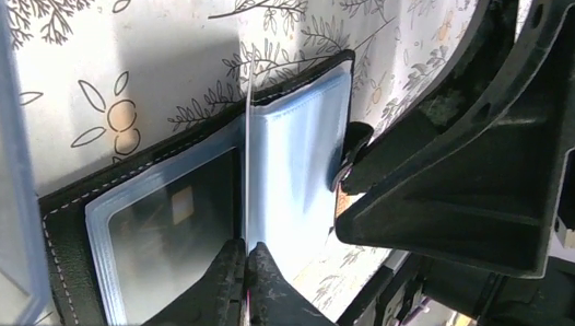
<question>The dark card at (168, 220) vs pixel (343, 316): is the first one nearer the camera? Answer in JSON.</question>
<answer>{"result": true}</answer>
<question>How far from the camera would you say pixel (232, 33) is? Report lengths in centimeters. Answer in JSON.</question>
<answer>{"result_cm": 15.3}</answer>
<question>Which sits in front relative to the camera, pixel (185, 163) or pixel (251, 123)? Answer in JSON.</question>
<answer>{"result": "pixel (185, 163)"}</answer>
